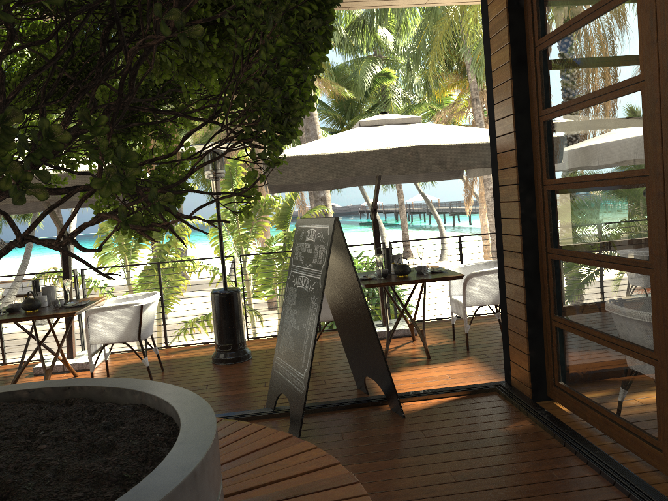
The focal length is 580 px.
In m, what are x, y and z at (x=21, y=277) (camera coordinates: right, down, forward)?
(-14.93, 1.82, 27.66)

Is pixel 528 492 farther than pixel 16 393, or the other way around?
pixel 528 492

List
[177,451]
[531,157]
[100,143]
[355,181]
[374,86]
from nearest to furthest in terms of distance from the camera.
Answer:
[100,143], [177,451], [531,157], [355,181], [374,86]

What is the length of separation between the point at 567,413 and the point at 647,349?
1045 mm

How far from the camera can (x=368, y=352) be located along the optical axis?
4.07 m

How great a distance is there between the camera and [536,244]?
395 cm

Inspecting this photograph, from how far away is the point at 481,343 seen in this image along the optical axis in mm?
5695

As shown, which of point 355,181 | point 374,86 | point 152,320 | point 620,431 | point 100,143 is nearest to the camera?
point 100,143

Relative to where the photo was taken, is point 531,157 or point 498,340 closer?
point 531,157

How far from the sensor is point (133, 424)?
74.5 inches

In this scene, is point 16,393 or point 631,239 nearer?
point 16,393

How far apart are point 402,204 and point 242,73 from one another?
34.2m

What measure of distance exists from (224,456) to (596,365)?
2.27 metres

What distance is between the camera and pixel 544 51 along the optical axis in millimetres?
3687

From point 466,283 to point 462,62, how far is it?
2175 centimetres

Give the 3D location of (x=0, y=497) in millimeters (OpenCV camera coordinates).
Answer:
(-811, 628, 1408)

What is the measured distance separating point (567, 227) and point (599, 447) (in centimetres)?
129

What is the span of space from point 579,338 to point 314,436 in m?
1.77

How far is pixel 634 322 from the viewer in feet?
9.82

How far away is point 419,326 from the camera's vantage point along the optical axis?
6.68m

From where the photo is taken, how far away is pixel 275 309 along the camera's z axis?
67.0 feet

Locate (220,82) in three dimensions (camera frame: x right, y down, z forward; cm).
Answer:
(-45, -62, 230)

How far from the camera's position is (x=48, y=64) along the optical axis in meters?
1.36
